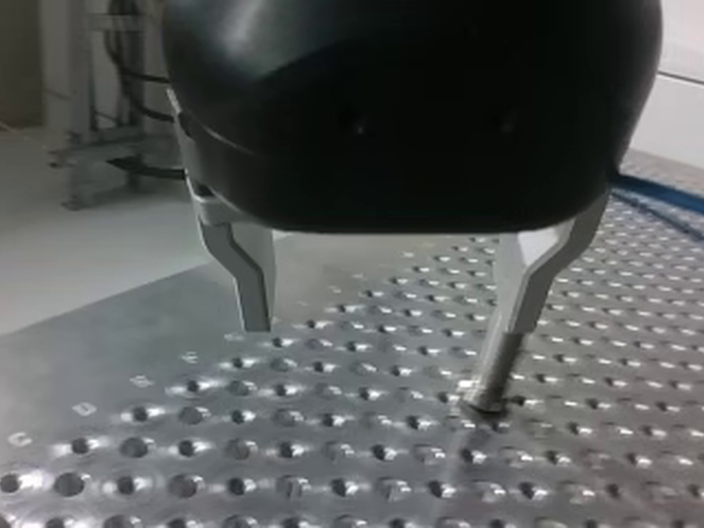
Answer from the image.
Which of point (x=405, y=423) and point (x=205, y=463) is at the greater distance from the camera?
point (x=405, y=423)
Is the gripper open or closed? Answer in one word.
Open
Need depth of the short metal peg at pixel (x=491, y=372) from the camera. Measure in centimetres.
22.1
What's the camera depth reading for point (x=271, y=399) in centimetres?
21.2
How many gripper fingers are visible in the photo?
Two gripper fingers are visible.
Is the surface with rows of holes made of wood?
No, the surface with rows of holes is metal.
